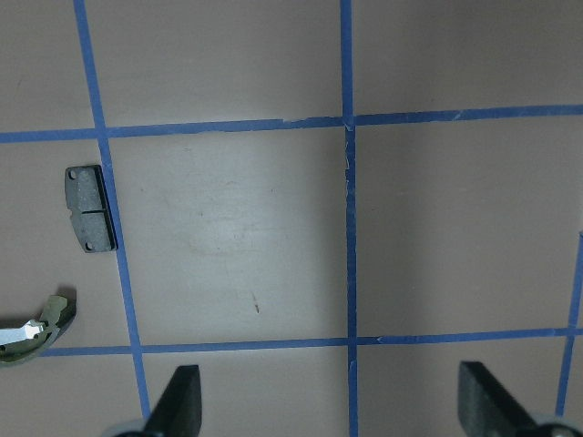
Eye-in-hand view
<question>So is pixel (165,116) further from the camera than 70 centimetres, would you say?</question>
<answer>no</answer>
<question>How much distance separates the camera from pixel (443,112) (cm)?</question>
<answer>40.3 centimetres</answer>
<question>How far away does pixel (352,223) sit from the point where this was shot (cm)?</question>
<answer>43.2 centimetres</answer>
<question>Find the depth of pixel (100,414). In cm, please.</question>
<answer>49.6 centimetres</answer>
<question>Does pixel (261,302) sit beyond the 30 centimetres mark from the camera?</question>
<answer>yes</answer>
